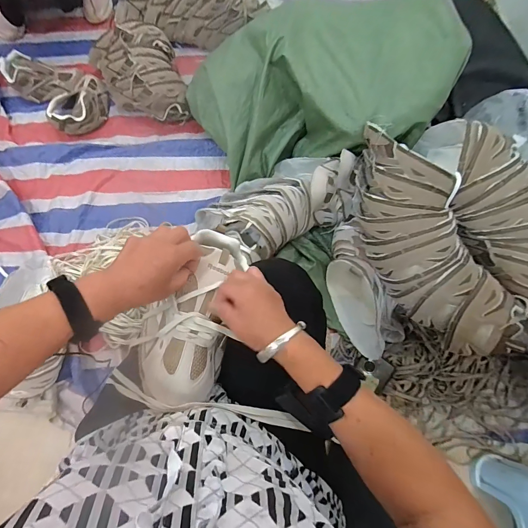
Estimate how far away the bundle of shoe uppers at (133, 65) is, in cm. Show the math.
Edge pixels: (97, 40), (190, 117)
Actual span ≈ 37.8 cm
Apparent span = √((190 − 97)² + (117 − 40)²) = 121 px
Focal length ≈ 320 px
Depth = focal length × actual span / apparent span = 320 × 37.8 / 121 = 100.0 cm
